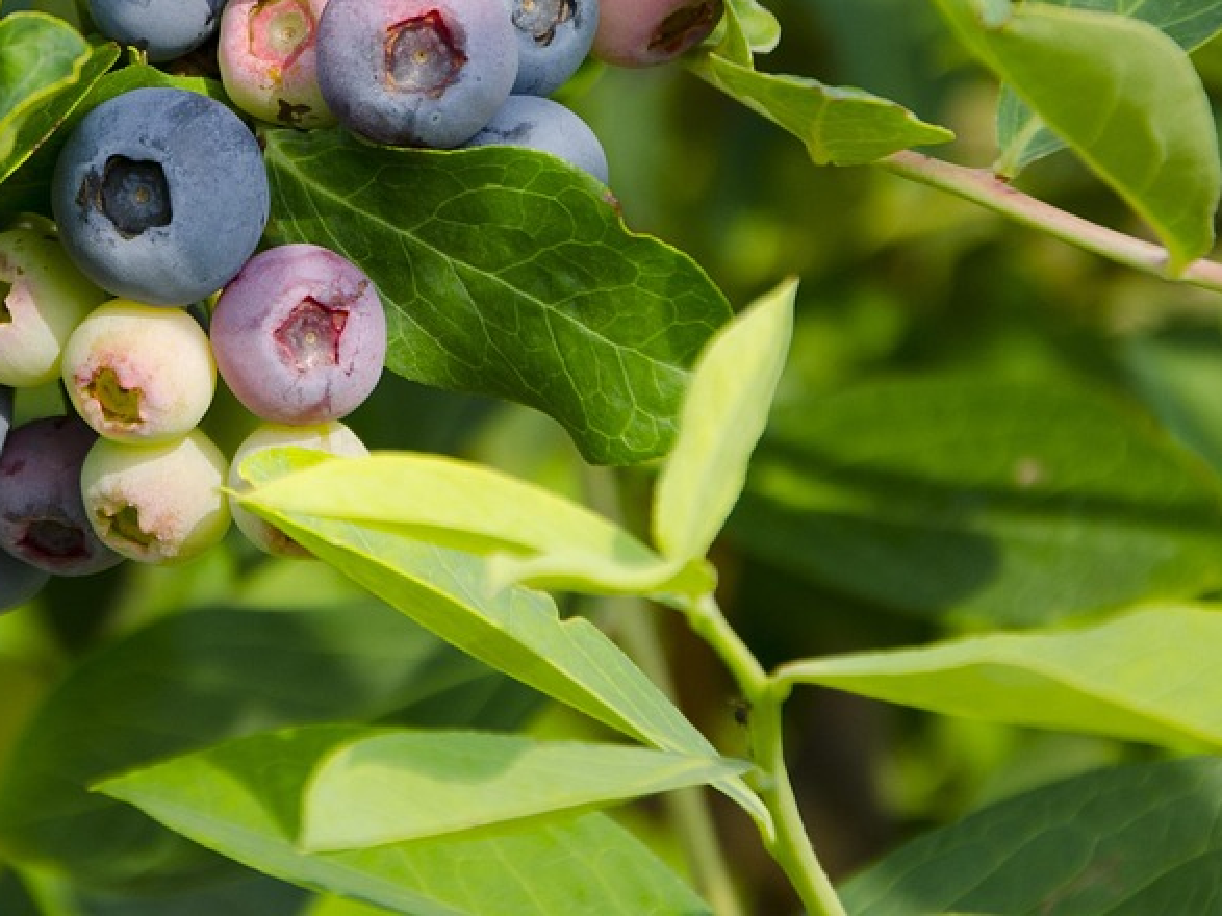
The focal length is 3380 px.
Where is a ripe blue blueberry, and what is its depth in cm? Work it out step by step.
Position in the image: (161, 194)
Endpoints: (113, 96), (207, 296)
Apparent size = √((207 - 113)² + (296 - 96)²) = 221 px
True size ≈ 1.6 cm
Distance from the camera = focal length × true size / apparent size = 3380 × 1.6 / 221 = 24.5 cm
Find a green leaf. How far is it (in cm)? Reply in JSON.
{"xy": [1150, 685], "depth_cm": 21.0}
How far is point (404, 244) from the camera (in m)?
0.26
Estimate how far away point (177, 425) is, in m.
0.26
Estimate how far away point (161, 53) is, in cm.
26.1
